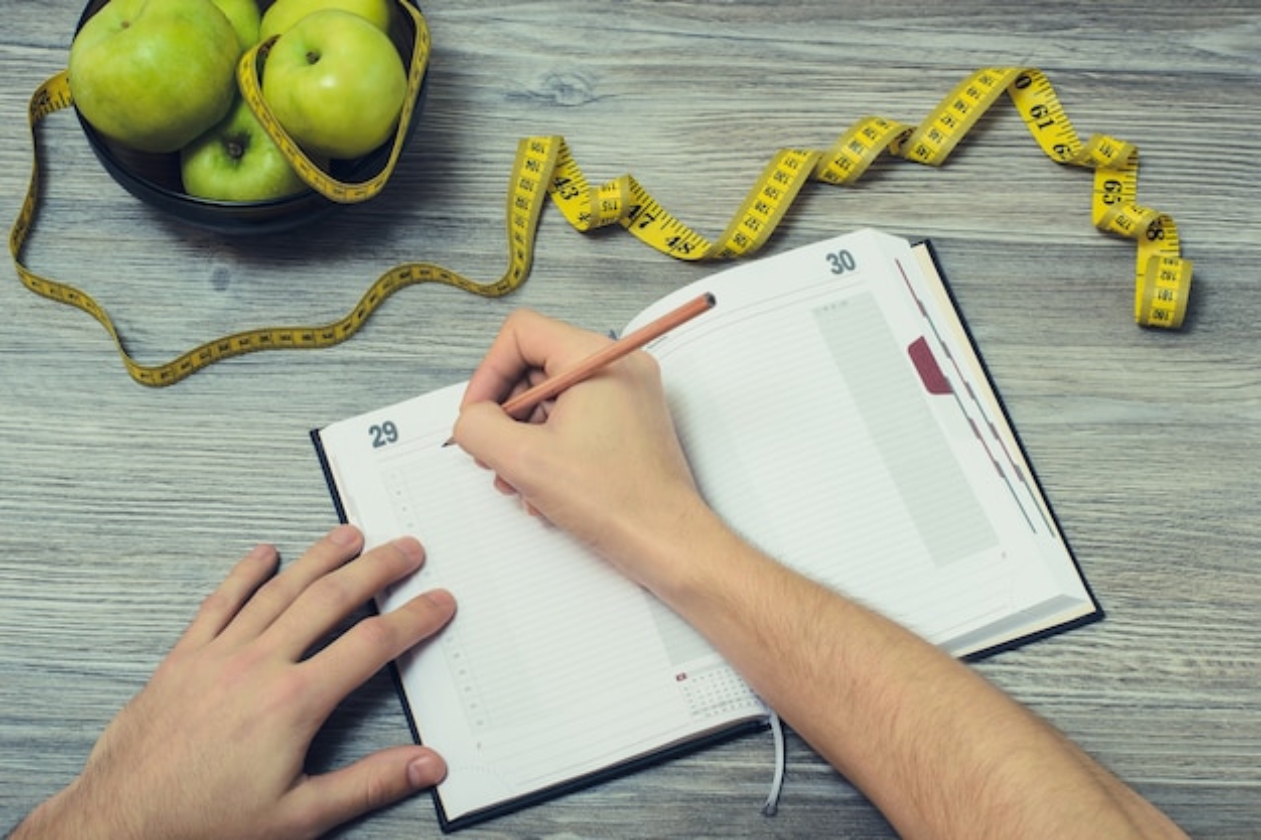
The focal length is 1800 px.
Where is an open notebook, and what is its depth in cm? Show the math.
Position in the image: (778, 460)
Edge pixels: (397, 665), (996, 399)
Apparent span = √((996 - 397)² + (665 - 399)²) = 655 px
Real span ≈ 30.1 cm
Distance from the camera = focal length × real span / apparent span = 1800 × 30.1 / 655 = 82.7 cm
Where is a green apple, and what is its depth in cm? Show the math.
Position in the image: (335, 83)
Edge pixels: (299, 21), (371, 150)
Apparent span = √((371 - 299)² + (150 - 21)²) = 148 px
Real span ≈ 6.7 cm
Distance from the camera = focal length × real span / apparent span = 1800 × 6.7 / 148 = 81.5 cm
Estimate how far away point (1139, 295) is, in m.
0.890
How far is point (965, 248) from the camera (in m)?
0.903
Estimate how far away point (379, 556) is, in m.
0.812
